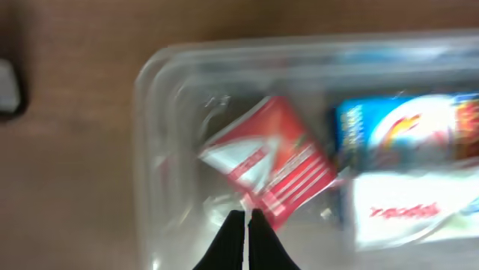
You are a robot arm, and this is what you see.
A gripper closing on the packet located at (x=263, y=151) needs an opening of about 6.2 centimetres.
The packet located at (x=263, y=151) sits 16.5 centimetres from the camera.
